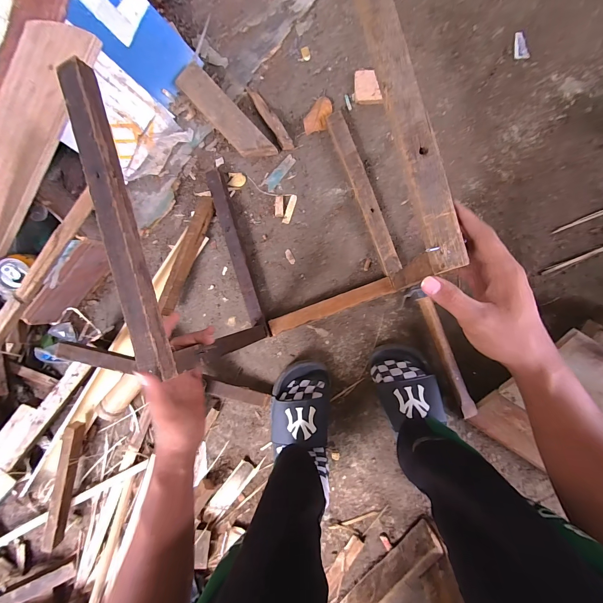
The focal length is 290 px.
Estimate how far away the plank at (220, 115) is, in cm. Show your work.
Opposite edges: (183, 70), (265, 156)
Physical span: about 23.8 cm
Span in the image = sqrt((265 - 183)^2 + (156 - 70)^2) = 119 px
Depth = focal length * physical span / span in the image = 290 * 23.8 / 119 = 58.0 cm
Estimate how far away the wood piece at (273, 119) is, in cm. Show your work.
Opposite edges: (250, 88), (290, 150)
Physical span: about 14.9 cm
Span in the image = sqrt((290 - 250)^2 + (150 - 88)^2) = 74 px
Depth = focal length * physical span / span in the image = 290 * 14.9 / 74 = 58.4 cm
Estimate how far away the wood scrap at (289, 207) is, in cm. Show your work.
Opposite edges: (294, 194), (285, 224)
Physical span: about 6.3 cm
Span in the image = sqrt((294 - 285)^2 + (224 - 194)^2) = 31 px
Depth = focal length * physical span / span in the image = 290 * 6.3 / 31 = 58.9 cm
